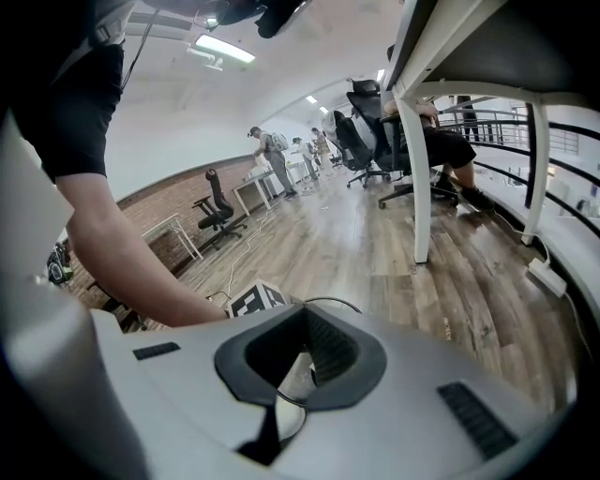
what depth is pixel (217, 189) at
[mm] The camera is 1956mm from pixel (217, 189).
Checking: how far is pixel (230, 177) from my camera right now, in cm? Roughly 298.5cm from the viewpoint.
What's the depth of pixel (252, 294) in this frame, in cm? It's 18.5cm away.
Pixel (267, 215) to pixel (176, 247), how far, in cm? Somewhere around 173.8cm.
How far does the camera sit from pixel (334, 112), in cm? Estimated at 134.0cm.
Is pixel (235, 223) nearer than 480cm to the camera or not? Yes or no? Yes.
